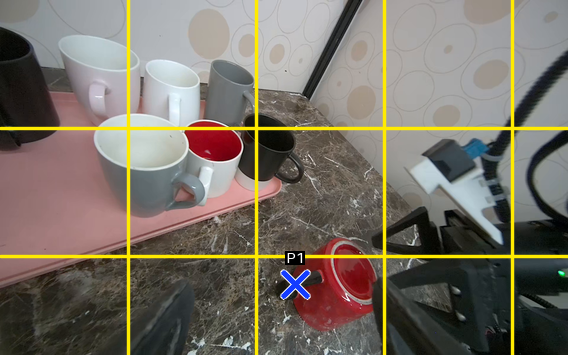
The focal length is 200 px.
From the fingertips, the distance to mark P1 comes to 16.0 centimeters.
